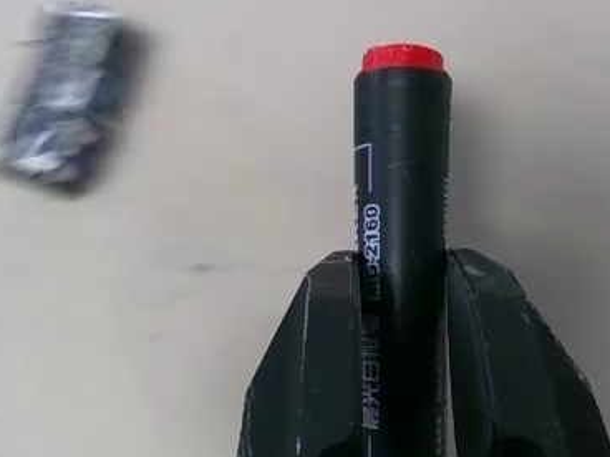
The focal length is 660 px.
Of the point at x=481, y=454 and the point at x=181, y=452, the more remote from the camera is the point at x=181, y=452.
The red marker at x=400, y=247 lies at roughly 11.6 centimetres from the camera.
The distance between the lens and the point at x=455, y=154 is 16.8 centimetres.
The depth of the point at x=128, y=113 is 16.9 centimetres.
